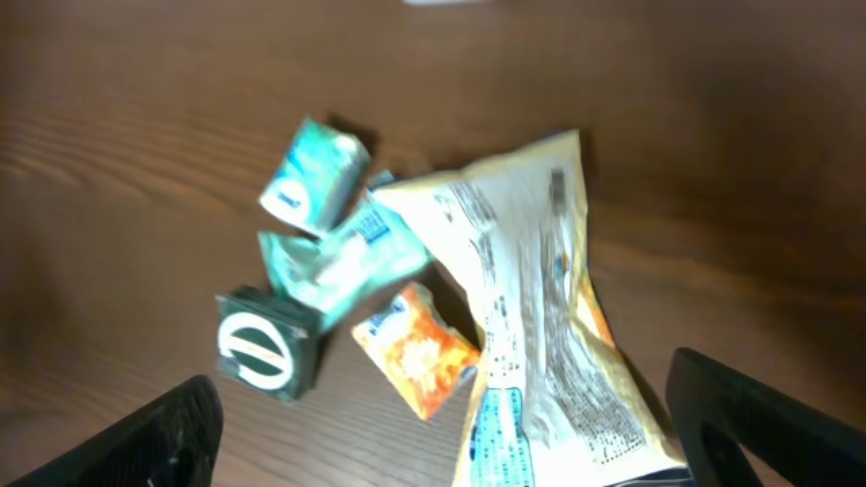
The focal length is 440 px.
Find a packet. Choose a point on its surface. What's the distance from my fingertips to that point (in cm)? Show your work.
Where the fingertips would meet: pixel (428, 402), depth ~ 9.5 cm
Packet: pixel (420, 351), depth ~ 25.6 cm
Forward = object depth - fingertip depth = 25.6 - 9.5 = 16.1 cm
Right of the fingertips ~ -0.5 cm
Down from the fingertips ~ 2.9 cm
Straight-line distance = sqrt(forward**2 + right**2 + down**2) = sqrt(16.1**2 + (-0.5)**2 + 2.9**2) = 16.4 cm
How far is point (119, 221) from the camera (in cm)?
36.8
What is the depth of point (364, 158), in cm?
31.7
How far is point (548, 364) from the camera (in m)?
0.232
